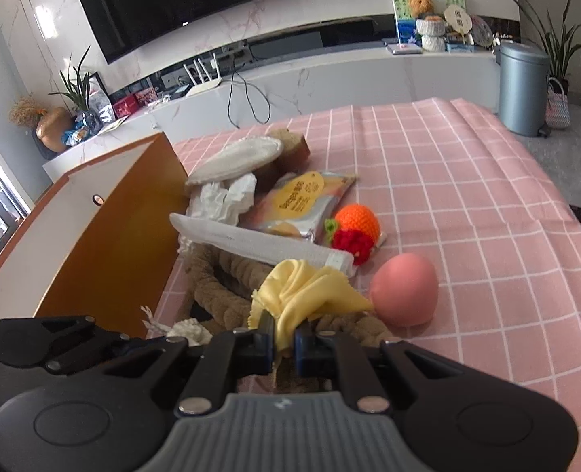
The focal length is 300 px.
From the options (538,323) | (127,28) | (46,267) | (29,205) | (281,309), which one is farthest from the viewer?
(29,205)

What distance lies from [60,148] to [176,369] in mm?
2568

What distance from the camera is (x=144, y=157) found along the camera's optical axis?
294 millimetres

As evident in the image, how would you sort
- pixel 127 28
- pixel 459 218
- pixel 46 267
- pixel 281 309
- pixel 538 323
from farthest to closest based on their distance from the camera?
pixel 127 28 → pixel 46 267 → pixel 459 218 → pixel 538 323 → pixel 281 309

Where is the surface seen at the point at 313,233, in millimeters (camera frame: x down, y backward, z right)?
(-2, -282, 22)

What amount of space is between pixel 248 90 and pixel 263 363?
59.48 inches

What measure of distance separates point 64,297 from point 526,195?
0.46m

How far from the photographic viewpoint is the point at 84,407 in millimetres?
47

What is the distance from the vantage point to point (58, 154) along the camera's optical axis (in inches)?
73.46

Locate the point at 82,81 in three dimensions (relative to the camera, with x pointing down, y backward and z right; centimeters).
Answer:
(-111.2, -154.7, -145.4)

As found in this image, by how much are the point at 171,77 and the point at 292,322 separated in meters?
1.93

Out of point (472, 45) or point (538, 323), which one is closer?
point (538, 323)

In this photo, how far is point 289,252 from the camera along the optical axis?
21.4 centimetres

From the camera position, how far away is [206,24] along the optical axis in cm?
133.9

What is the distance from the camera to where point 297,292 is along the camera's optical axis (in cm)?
14.3

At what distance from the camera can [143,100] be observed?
67.64 inches

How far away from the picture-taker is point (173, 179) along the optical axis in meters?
0.35

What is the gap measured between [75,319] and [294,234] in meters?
0.20

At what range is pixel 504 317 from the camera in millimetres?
188

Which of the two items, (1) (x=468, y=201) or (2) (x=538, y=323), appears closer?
(2) (x=538, y=323)

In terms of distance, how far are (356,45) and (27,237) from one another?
162.7cm

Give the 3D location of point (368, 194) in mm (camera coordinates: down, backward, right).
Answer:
(-46, -331, 87)

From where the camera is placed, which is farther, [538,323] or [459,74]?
[459,74]
